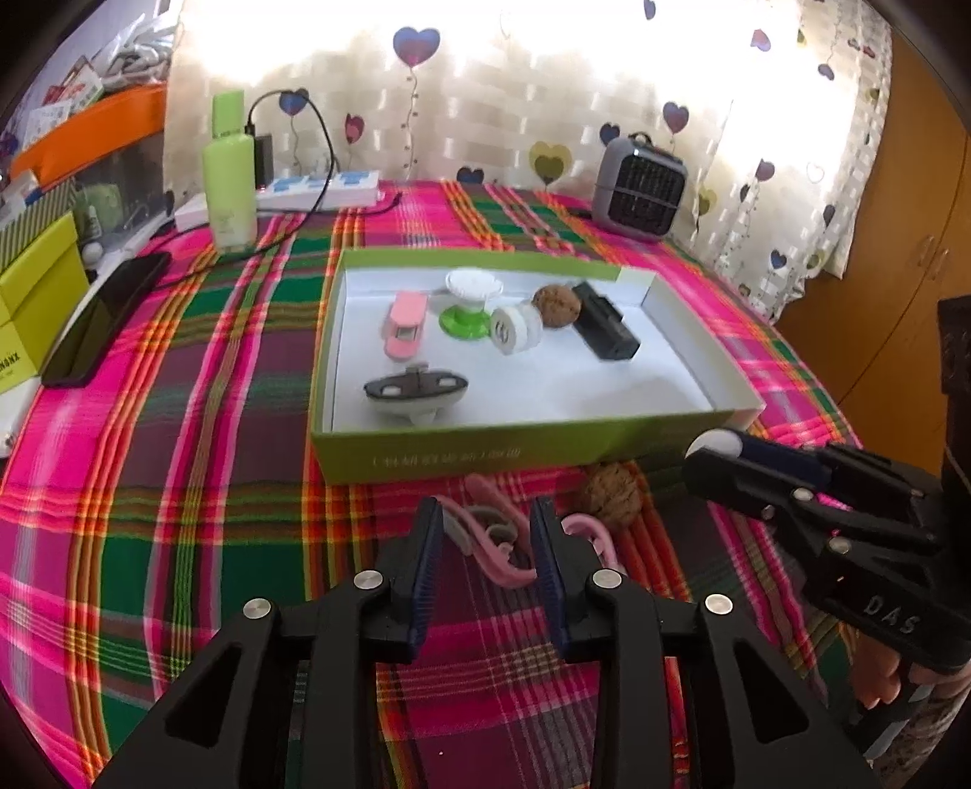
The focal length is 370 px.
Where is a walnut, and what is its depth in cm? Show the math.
Pixel: (558, 302)
Endpoints: (548, 285), (567, 325)
Apparent span = sqrt((567 - 548)^2 + (325 - 285)^2) = 44 px
Physical span ≈ 2.9 cm
Depth = focal length * physical span / apparent span = 370 * 2.9 / 44 = 24.4 cm
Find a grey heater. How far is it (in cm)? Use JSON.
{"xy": [638, 190], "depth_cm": 36.8}
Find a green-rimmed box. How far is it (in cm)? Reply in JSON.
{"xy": [544, 406], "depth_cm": 19.5}
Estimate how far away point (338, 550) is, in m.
0.129
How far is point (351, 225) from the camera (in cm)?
30.8
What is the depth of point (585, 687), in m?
0.108
